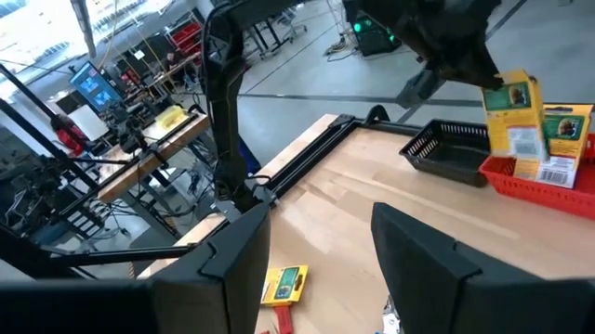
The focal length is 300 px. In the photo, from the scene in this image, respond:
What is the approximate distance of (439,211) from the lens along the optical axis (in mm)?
502

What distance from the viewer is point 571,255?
0.36 metres

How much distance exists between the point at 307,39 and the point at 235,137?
18.461 feet

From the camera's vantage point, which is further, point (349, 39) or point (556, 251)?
point (349, 39)

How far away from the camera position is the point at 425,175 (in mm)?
580

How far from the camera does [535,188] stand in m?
0.40

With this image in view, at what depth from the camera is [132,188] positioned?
1.83m

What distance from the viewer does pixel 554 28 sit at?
241.0 cm

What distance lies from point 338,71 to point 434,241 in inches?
165.94

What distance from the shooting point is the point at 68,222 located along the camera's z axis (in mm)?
1706

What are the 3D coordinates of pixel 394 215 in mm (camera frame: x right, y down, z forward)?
(30, 16, 92)

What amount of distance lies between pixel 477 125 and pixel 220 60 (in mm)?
459

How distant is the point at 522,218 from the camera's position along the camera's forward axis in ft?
1.39

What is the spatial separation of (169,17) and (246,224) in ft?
17.73

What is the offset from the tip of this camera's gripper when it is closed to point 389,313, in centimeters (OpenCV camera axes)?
(11.8, 18.6, 30.5)

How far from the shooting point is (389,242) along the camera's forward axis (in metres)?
0.09

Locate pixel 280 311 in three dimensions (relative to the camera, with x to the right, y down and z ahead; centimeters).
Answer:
(-2.6, 24.2, 49.7)

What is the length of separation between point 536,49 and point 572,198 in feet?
8.62

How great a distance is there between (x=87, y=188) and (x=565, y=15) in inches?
151.87

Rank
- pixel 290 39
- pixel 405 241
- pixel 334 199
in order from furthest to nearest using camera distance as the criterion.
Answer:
pixel 290 39, pixel 334 199, pixel 405 241

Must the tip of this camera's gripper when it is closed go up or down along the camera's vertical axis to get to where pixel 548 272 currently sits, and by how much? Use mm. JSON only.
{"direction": "down", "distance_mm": 111}

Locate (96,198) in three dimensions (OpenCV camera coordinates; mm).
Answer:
(-1173, 195, 1760)

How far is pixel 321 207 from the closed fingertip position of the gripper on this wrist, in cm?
56.1

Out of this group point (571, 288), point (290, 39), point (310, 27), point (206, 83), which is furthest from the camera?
point (290, 39)

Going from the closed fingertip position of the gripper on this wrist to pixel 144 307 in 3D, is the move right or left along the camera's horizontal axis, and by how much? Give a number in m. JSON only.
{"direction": "left", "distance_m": 0.028}

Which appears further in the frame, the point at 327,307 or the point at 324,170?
the point at 324,170

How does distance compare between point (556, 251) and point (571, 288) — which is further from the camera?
point (556, 251)
